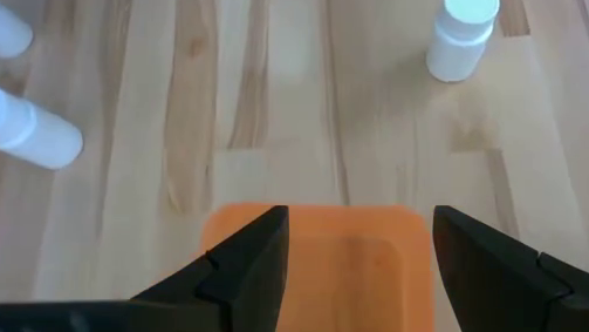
How far is the basket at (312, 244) laterally from where the fingertips are? A rough figure will do. -> 1 inch to the left
How far forward until the jaws are level with the basket? A rough figure will do. -> 5 inches
